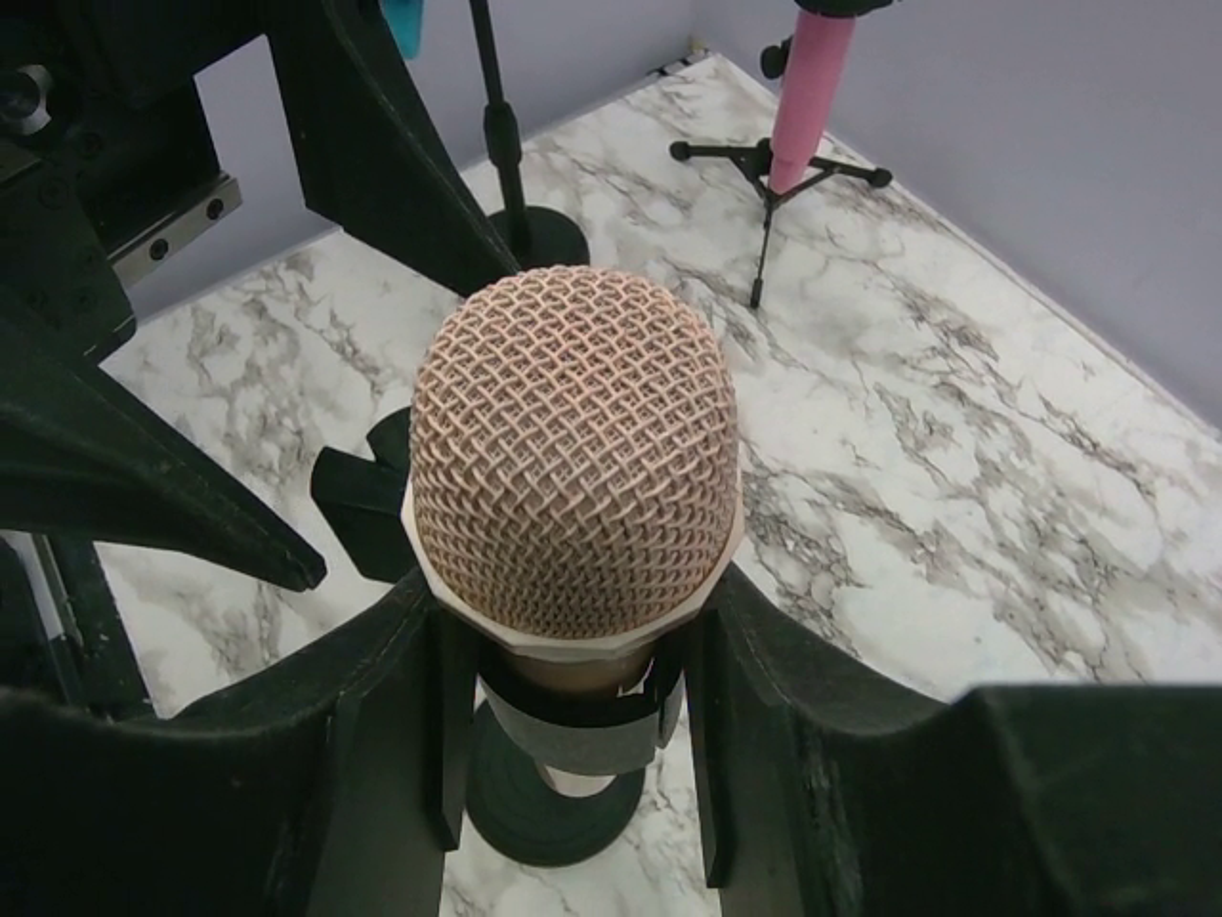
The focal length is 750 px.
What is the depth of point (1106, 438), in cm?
54.1
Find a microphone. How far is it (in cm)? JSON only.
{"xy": [821, 37], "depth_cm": 42.2}
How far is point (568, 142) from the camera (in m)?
0.714
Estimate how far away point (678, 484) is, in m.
0.089
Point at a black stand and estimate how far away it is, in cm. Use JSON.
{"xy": [541, 237], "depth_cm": 62.9}
